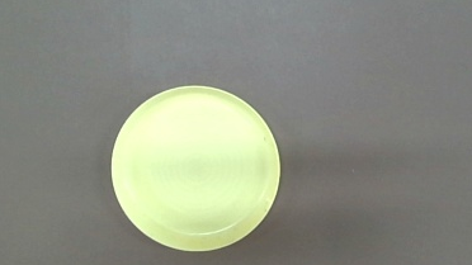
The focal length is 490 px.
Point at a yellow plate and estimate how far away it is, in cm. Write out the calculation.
Position in the image: (196, 154)
Edge pixels: (112, 168), (279, 168)
Size in pixels = 279 − 112 = 167 px
Actual size ≈ 18.6 cm
Depth = focal length × actual size / size in pixels = 490 × 18.6 / 167 = 54.6 cm
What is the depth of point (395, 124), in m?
0.55
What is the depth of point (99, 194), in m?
0.56
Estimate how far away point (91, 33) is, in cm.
54.0
